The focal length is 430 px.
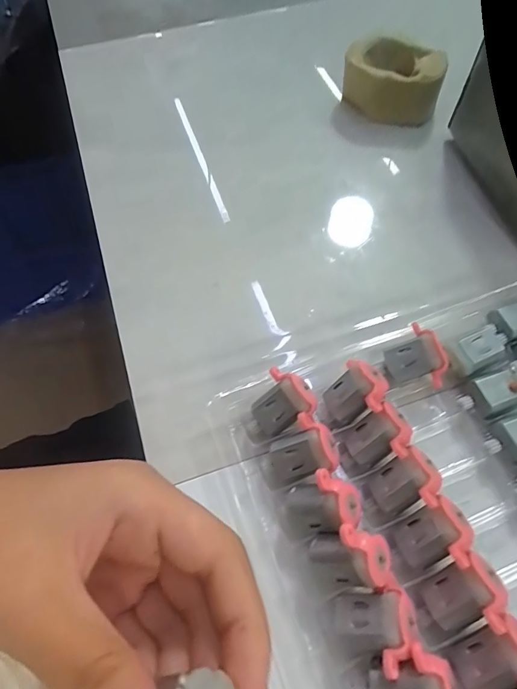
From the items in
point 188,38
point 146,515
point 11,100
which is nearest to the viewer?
point 146,515

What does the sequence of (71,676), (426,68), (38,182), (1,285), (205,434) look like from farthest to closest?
(1,285) → (38,182) → (426,68) → (205,434) → (71,676)

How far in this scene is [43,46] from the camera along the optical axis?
570mm

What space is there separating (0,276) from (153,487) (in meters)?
1.061

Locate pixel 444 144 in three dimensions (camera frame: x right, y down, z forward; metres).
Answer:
(0.138, -0.149, 0.320)

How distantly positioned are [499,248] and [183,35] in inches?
13.60

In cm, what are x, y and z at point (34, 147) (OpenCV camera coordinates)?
(-37.3, -32.8, 71.5)

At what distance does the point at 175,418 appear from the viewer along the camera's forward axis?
221 millimetres

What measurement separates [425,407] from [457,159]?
197 millimetres

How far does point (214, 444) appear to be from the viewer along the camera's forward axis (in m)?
0.213

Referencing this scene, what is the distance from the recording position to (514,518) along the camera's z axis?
0.193m

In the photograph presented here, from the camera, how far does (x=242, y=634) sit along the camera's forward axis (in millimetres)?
119

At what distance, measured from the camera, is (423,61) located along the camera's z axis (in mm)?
315

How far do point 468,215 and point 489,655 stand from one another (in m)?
0.245

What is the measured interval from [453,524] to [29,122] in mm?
780

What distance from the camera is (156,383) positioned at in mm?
229

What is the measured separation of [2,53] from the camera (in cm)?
59.1

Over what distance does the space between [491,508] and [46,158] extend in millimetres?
846

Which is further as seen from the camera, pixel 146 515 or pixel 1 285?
pixel 1 285

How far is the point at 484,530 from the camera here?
19.1cm

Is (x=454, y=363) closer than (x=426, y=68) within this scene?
Yes

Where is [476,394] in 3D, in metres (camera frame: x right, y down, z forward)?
(0.107, 0.025, 0.211)

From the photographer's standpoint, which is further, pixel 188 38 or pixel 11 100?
pixel 11 100
